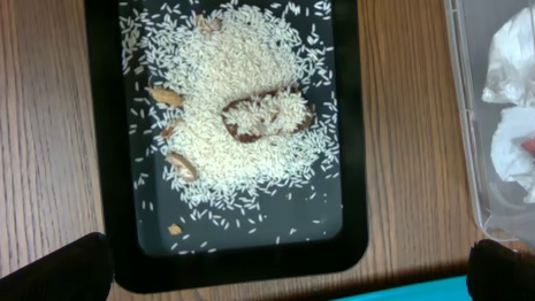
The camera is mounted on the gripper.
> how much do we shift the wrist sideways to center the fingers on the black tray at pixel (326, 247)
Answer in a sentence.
The sideways correction needed to align the end effector with the black tray at pixel (326, 247) is 2.8 centimetres right.
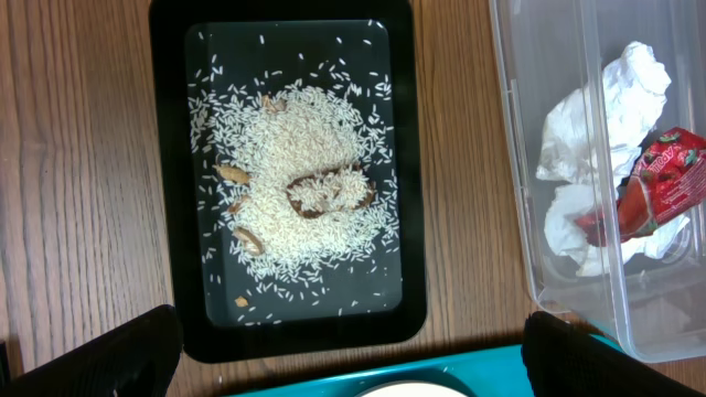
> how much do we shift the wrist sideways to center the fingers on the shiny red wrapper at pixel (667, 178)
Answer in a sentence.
The sideways correction needed to align the end effector with the shiny red wrapper at pixel (667, 178) is 27.1 centimetres right.
